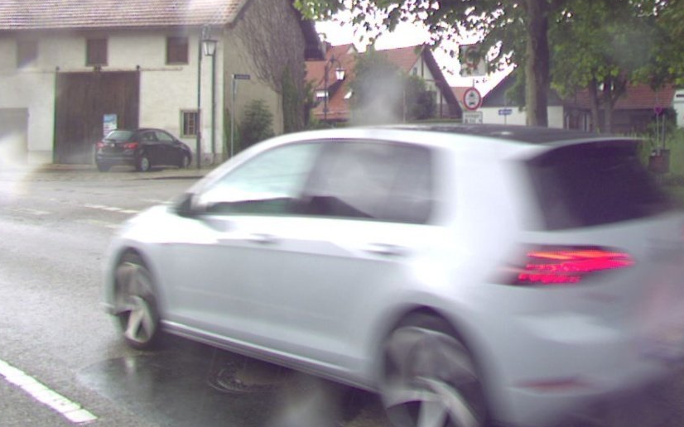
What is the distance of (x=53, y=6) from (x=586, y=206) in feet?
114

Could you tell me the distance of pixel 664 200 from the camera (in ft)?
9.69

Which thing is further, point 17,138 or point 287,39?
point 287,39

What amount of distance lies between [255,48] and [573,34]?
18.2 meters

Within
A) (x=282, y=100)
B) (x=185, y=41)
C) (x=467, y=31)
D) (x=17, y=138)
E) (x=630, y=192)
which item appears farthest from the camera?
(x=282, y=100)

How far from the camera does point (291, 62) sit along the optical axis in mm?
38957

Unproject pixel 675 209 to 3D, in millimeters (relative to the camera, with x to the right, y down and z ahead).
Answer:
(1203, -14, 2913)

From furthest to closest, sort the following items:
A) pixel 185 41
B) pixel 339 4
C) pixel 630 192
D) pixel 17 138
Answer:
1. pixel 17 138
2. pixel 185 41
3. pixel 339 4
4. pixel 630 192

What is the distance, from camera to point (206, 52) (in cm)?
3149

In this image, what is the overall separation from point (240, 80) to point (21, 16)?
11.4 meters

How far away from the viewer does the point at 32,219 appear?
14.0 meters

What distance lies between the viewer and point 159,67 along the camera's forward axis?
105 feet

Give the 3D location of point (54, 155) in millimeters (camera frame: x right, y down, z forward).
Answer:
(-11238, -2327, 33363)

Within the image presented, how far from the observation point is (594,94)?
41878mm

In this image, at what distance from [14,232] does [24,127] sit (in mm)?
23283

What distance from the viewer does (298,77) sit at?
3979 cm

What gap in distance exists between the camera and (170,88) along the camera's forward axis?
31.9m

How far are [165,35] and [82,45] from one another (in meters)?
3.52

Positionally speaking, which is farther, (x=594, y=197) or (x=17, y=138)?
(x=17, y=138)

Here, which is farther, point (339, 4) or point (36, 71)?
point (36, 71)

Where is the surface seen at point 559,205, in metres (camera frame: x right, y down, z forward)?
(0.87, -0.03, 3.25)

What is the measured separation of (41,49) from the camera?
33263 mm

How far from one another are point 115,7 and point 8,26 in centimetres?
410
